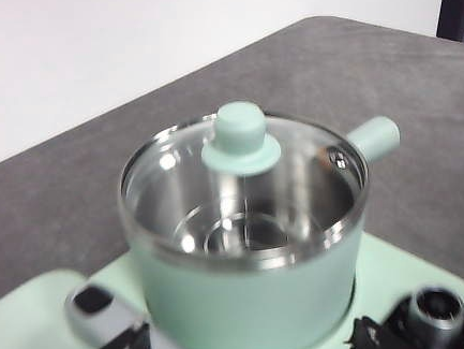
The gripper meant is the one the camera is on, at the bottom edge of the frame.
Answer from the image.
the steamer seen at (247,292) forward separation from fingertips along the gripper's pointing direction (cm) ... 13.0
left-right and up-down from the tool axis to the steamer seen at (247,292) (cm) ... left: 0.4, down: 6.1
